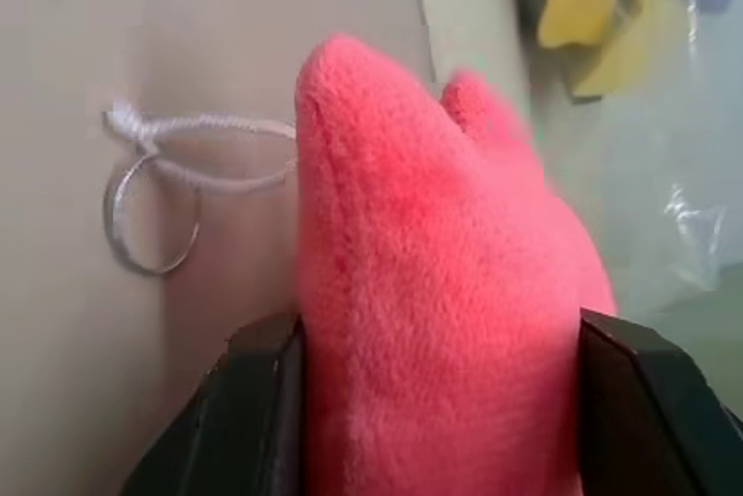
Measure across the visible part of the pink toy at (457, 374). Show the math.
Actual size ≈ 3.3 cm
Edges: (308, 374), (577, 375)
Size in the image = √((577 − 308)² + (375 − 374)²) = 269 px
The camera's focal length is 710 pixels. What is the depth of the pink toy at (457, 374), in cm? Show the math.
Depth = focal length × actual size / size in the image = 710 × 3.3 / 269 = 8.7 cm
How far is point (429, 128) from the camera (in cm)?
8.8
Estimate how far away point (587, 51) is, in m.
0.310
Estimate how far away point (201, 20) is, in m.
0.110
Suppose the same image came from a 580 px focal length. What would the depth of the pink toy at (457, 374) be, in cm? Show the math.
Depth = focal length × actual size / size in the image = 580 × 3.3 / 269 = 7.1 cm
